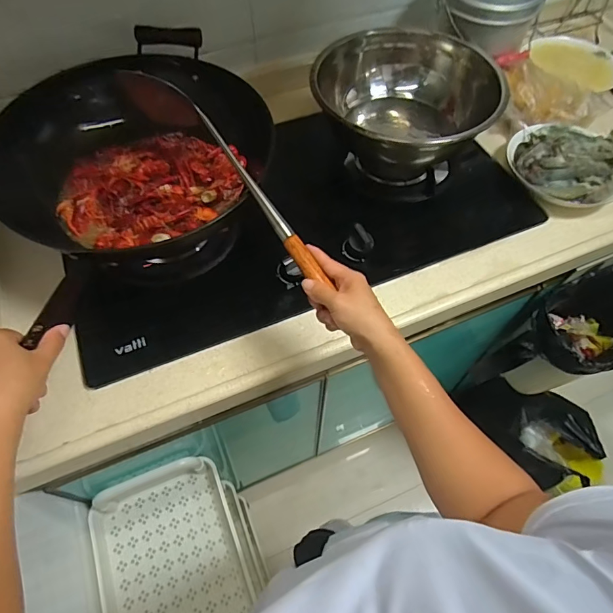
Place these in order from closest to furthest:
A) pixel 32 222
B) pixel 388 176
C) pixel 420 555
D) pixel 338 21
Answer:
1. pixel 420 555
2. pixel 32 222
3. pixel 388 176
4. pixel 338 21

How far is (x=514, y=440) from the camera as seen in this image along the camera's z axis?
3.421 ft

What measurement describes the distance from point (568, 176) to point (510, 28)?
0.289 m

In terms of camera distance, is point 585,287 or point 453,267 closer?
point 453,267

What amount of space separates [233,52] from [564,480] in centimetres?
123.2

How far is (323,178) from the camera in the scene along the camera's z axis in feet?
2.533

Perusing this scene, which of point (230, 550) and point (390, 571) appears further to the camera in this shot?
point (230, 550)

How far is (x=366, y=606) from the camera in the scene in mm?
231

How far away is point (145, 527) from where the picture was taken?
71.9cm

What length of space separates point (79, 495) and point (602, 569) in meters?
0.736

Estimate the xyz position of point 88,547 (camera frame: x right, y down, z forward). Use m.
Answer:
(-0.338, 0.374, 0.662)

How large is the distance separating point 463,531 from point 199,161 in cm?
58.1

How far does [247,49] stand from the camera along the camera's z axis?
2.674ft

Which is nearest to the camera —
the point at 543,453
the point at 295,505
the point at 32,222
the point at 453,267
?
the point at 32,222

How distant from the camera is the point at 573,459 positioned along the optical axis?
117.8 cm

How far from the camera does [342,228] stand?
0.796m

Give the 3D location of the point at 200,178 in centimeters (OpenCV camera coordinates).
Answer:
(-15.2, -18.4, 61.1)

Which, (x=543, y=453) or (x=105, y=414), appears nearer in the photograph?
(x=105, y=414)

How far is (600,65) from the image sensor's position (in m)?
0.896

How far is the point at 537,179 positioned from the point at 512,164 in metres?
0.056

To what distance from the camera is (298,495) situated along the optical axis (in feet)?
4.057

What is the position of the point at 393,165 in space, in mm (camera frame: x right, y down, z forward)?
(149, -241, 729)

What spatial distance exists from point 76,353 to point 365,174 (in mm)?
545
